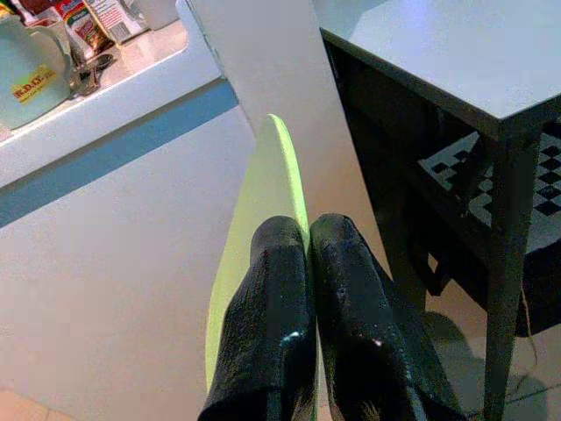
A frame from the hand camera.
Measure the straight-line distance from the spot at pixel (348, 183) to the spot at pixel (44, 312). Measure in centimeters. about 44.1 cm
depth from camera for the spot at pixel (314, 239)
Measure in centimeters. about 9.0 cm
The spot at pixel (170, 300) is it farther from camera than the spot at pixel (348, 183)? yep
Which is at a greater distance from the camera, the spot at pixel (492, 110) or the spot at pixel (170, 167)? the spot at pixel (170, 167)
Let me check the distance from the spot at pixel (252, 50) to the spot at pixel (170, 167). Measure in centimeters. about 15.0 cm
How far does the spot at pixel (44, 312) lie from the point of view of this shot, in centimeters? about 47.9 cm
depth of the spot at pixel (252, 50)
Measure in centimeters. about 30.9 cm
